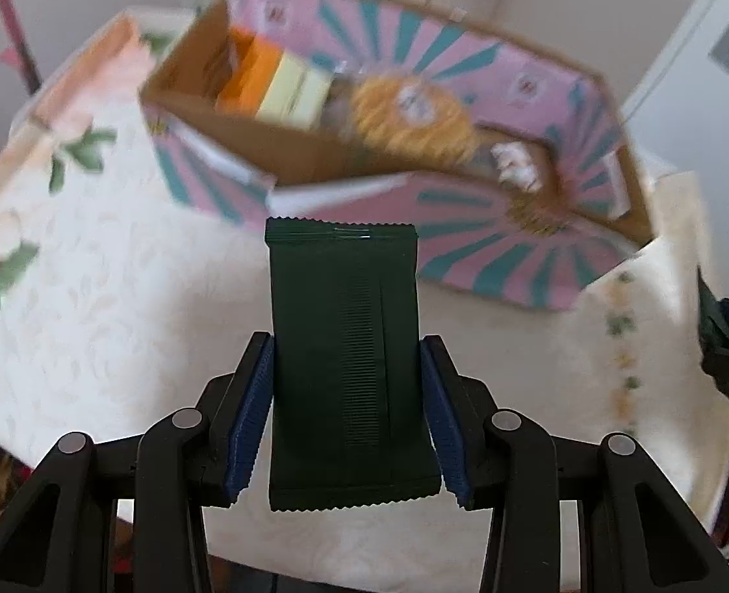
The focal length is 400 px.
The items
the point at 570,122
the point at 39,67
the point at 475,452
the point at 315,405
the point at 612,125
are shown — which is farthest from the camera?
the point at 39,67

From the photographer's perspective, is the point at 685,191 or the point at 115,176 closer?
the point at 115,176

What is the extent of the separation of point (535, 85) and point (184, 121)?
0.904 ft

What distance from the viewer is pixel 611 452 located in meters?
0.070

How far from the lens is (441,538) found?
0.208 m

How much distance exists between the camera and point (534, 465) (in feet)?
0.228

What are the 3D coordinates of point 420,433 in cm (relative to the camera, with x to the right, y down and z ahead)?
(1.7, 4.3, 11.9)

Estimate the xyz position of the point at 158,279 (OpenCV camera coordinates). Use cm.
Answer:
(-13.4, -0.8, 23.6)

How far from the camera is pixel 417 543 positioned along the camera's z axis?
0.670ft

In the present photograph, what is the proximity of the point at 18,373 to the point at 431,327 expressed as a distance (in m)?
0.283

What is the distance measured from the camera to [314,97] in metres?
0.251

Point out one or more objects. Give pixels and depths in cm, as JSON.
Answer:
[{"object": "cream floral-print tablecloth", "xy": [101, 261], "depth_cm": 23.1}]

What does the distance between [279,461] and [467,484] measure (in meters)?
0.063

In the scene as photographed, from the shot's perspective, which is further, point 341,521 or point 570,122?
point 570,122

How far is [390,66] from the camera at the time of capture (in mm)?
297

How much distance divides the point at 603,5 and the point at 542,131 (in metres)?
0.267

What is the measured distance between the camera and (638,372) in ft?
0.903

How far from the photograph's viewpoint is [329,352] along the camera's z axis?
0.124 meters
